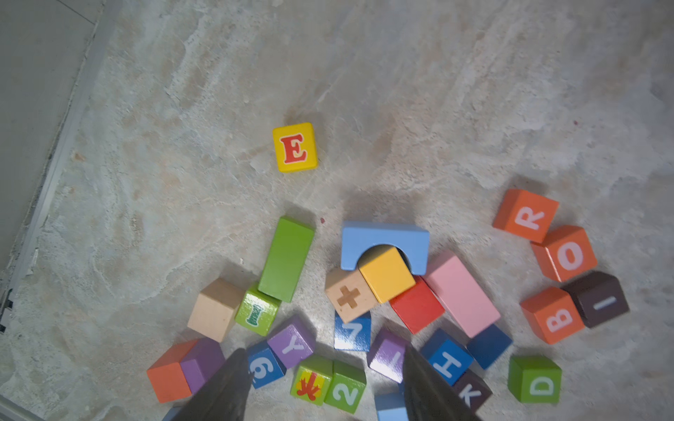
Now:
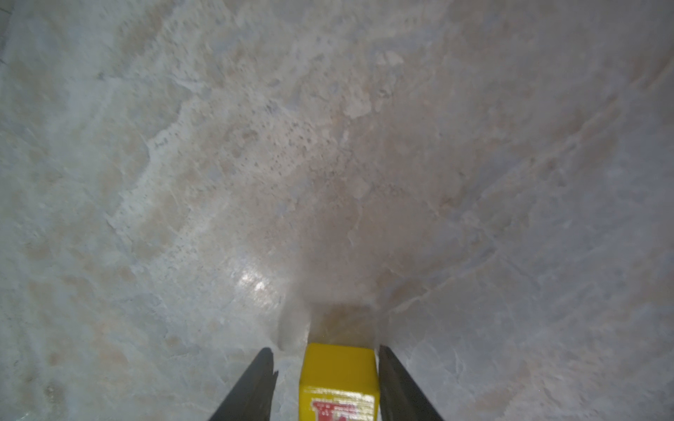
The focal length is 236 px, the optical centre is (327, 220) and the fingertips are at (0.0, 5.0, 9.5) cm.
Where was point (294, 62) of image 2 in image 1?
out of view
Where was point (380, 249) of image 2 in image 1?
[303, 68]
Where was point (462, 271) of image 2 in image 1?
[344, 69]
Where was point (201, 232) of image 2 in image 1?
[214, 84]
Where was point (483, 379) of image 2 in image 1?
[373, 131]
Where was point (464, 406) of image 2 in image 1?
[369, 151]
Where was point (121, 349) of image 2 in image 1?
[176, 174]
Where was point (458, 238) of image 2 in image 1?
[337, 52]
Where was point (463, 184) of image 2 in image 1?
[331, 25]
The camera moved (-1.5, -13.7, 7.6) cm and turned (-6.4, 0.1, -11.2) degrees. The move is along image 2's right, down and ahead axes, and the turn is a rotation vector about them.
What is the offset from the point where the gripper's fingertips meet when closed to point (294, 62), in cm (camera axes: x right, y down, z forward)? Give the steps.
Match in image 1: out of view, so can't triangulate
Estimated depth ≈ 7.6 cm
Right of the camera ≈ -1.1 cm
Down from the camera ≈ -4.8 cm
Offset = (right, down, depth) - fingertips = (-1.1, -4.8, 7.6) - (0.0, 5.0, 9.5) = (-1.1, -9.8, -1.9) cm
Between the fingers? no
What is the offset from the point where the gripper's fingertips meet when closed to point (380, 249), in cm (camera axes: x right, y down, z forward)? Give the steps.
Match in image 1: (303, 68)
Lens distortion: small, but non-square pixels can throw off triangulation
Estimated depth ≈ 8.8 cm
Right of the camera = (x - centre x) · depth / focal length = (380 - 327) · 8.8 / 236 = 2.0 cm
Down from the camera = (y - centre y) · depth / focal length = (249 - 220) · 8.8 / 236 = 1.1 cm
Offset = (right, down, depth) - fingertips = (2.0, 1.1, 8.8) - (0.0, 5.0, 9.5) = (2.0, -3.9, -0.7) cm
Between the fingers? no
